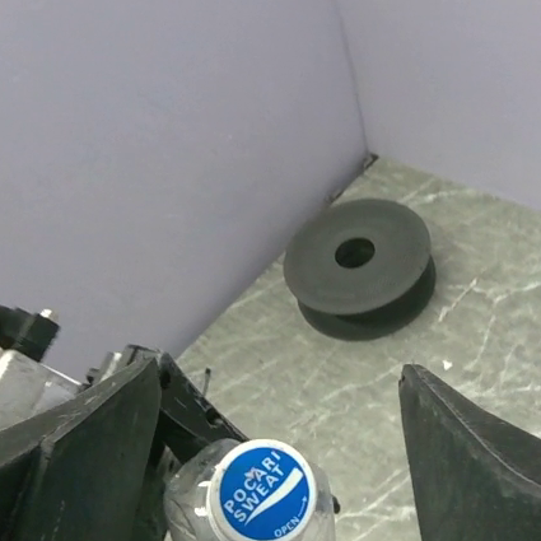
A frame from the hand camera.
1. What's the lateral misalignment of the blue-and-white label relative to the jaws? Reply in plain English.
Approximately 0.3 cm left.
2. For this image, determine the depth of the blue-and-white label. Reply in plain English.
Approximately 15.1 cm.
